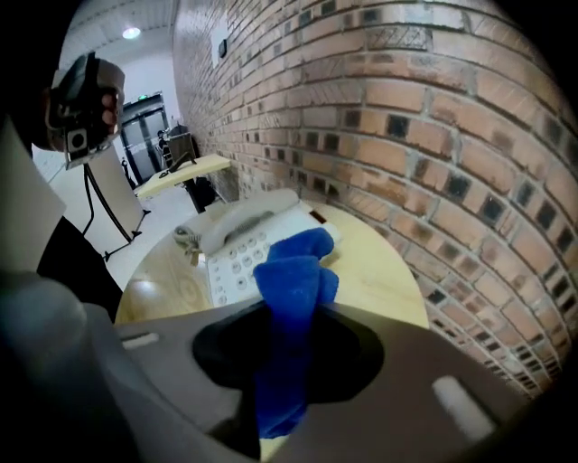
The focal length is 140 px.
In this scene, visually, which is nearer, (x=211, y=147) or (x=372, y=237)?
(x=372, y=237)

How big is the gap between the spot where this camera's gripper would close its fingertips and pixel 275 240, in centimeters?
11.3

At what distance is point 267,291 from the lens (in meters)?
0.088

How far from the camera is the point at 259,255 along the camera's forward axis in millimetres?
200

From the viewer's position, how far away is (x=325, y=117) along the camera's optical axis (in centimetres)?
27.5

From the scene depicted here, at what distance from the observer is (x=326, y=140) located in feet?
1.015

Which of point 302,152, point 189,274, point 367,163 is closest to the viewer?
point 189,274

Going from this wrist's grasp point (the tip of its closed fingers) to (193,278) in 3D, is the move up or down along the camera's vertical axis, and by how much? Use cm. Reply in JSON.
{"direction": "down", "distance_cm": 3.4}

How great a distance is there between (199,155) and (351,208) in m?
2.847

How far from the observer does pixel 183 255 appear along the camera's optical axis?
253mm

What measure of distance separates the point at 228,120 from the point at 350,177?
82.7cm

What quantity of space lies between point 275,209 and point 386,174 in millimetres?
244

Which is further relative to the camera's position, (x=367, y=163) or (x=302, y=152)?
(x=302, y=152)

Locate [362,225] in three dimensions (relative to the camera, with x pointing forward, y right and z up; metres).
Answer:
(0.319, 0.182, 0.016)

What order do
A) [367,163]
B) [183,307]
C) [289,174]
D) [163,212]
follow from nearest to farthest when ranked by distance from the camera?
[183,307] < [367,163] < [289,174] < [163,212]

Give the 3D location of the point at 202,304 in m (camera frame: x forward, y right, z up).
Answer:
(0.182, -0.141, -0.116)

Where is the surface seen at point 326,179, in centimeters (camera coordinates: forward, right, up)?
(37.3, 10.5, 15.2)

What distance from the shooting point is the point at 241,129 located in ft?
1.949

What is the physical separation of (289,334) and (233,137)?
96.7 centimetres

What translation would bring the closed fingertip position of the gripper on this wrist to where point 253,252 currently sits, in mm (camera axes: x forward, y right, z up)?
(99, -50, 21)

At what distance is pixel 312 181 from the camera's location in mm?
417

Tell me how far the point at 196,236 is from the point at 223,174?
1207mm

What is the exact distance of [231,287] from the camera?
17.5 cm

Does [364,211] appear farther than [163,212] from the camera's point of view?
No

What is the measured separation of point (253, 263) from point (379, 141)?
0.329 meters

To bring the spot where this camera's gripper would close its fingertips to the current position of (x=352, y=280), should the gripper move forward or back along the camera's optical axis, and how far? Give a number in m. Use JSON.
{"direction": "forward", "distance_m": 0.106}

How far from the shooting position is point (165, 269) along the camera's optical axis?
0.224 meters
